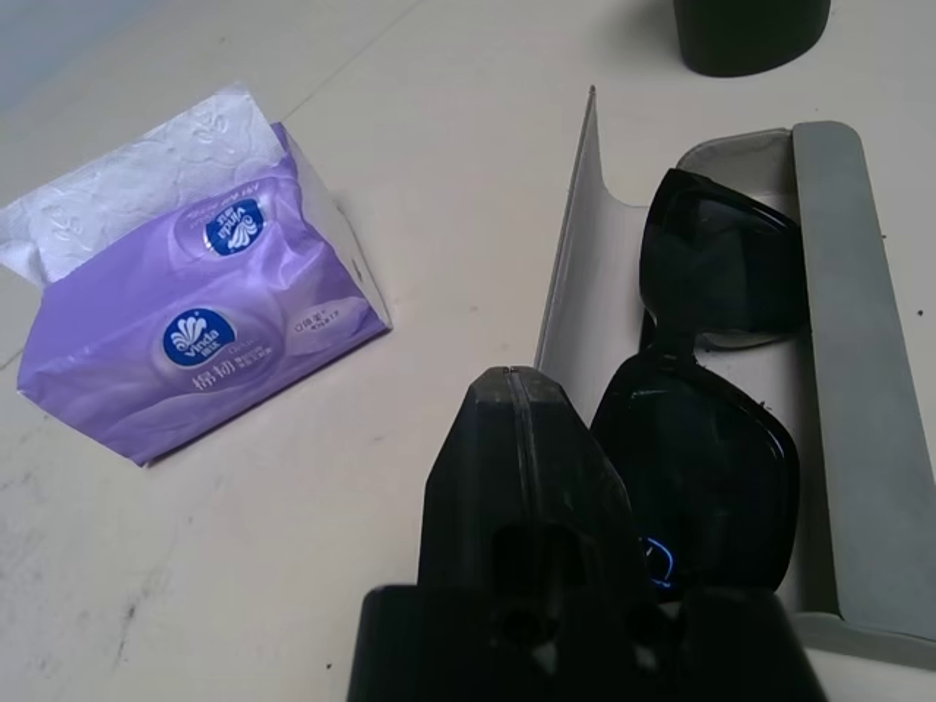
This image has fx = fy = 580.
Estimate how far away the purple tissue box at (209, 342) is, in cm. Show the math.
True span ~ 7.8 cm
Endpoints: (132, 231), (252, 404)
Apparent span = sqrt((252 - 132)**2 + (404 - 231)**2) = 211 px
Distance = focal length * true span / apparent span = 580 * 7.8 / 211 = 21.4 cm
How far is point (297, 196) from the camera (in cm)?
20.0
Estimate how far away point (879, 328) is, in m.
0.134
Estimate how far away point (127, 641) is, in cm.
19.1
